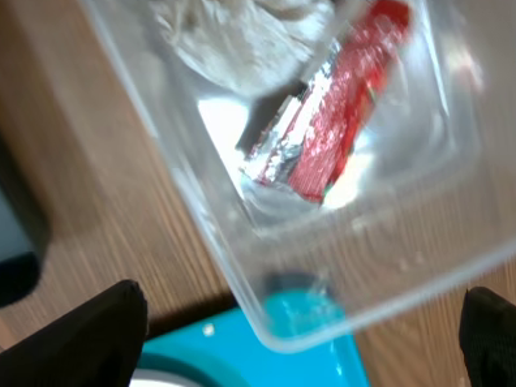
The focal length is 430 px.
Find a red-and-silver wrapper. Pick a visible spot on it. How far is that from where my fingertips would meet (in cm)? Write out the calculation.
Where the fingertips would meet: at (300, 303), depth ≈ 9.5 cm
Red-and-silver wrapper: at (296, 160), depth ≈ 25.8 cm
Ahead = object depth − fingertip depth = 25.8 − 9.5 = 16.3 cm
Right of the fingertips ≈ -0.4 cm
Down from the fingertips ≈ -2.9 cm
Distance = √(ahead² + right² + down²) = √(16.3² + (-0.4)² + (-2.9)²) = 16.6 cm
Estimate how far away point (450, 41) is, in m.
0.294
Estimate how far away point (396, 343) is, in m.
0.372
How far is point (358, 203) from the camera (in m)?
0.315
